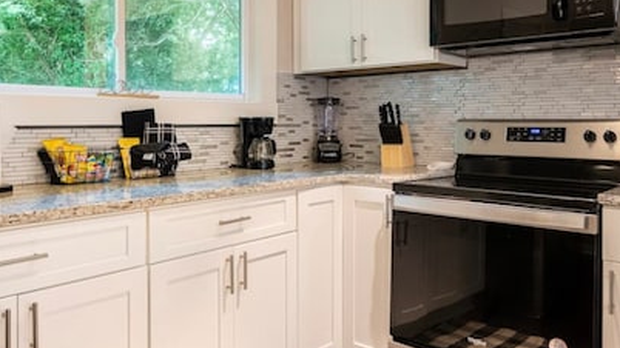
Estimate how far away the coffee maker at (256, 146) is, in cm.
266.0
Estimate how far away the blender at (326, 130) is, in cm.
302.9
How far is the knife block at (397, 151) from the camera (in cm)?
264.1
